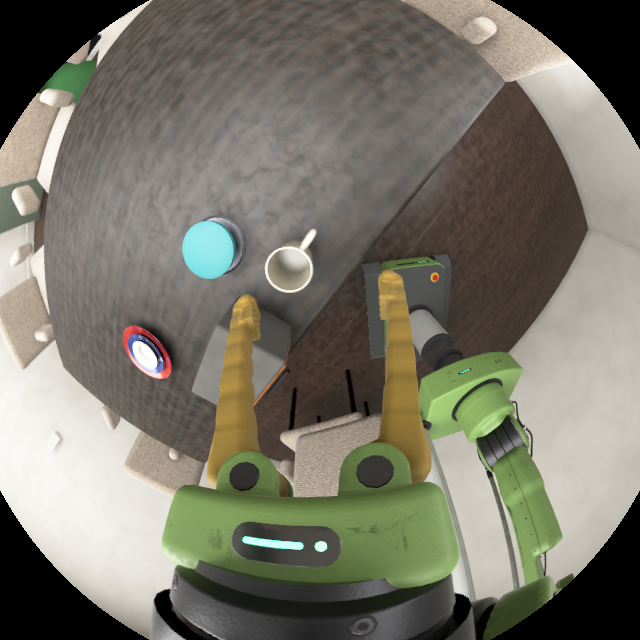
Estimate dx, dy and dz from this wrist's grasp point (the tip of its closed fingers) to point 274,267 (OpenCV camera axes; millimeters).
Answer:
(-80, -76, 211)

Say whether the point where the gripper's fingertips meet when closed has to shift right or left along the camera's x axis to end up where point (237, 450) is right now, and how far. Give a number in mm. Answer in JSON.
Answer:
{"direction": "left", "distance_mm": 24}

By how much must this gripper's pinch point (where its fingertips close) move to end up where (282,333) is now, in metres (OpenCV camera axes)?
(-0.073, 0.047, 0.263)

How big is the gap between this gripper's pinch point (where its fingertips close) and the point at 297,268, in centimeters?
26.0

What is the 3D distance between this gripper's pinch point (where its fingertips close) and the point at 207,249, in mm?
286

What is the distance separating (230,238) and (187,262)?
4.09 inches

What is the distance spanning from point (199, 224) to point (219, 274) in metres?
0.102

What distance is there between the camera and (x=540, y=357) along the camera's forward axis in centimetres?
119.1

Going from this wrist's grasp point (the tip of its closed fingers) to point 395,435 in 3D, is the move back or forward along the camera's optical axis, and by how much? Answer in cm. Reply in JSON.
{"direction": "back", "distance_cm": 11.9}

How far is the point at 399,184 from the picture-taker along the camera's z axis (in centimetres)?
33.8

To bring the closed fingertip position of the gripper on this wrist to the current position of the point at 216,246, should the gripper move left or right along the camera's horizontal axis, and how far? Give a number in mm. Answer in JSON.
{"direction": "left", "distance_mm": 181}

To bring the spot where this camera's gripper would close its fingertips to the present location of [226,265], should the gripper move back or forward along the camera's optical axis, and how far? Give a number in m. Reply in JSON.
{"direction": "forward", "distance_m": 0.190}

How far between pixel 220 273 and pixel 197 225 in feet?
0.332

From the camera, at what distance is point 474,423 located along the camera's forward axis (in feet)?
1.481

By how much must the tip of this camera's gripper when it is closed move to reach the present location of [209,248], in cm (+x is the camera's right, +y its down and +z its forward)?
(-19.6, -10.9, 17.2)

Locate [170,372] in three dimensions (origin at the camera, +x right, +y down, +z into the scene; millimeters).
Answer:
(-442, 155, 528)

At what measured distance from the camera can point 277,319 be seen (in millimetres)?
463

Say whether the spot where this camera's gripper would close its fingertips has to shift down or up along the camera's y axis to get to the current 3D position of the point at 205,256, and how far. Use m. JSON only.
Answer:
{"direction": "up", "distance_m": 0.097}

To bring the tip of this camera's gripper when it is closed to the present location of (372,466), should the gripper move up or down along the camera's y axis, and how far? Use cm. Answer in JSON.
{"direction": "down", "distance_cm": 5.6}

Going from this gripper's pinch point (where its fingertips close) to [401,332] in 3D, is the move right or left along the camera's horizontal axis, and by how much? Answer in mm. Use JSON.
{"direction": "right", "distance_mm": 40}
